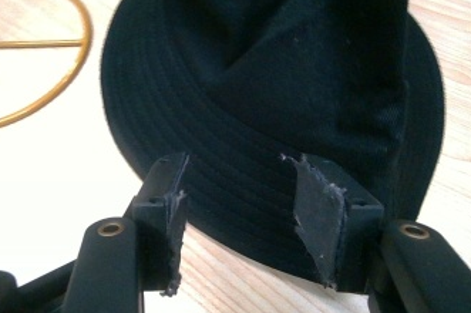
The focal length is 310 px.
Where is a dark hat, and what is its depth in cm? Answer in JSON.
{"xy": [252, 77], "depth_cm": 15.3}
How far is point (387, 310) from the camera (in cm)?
6.5
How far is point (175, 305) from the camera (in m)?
0.170
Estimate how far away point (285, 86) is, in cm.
14.4
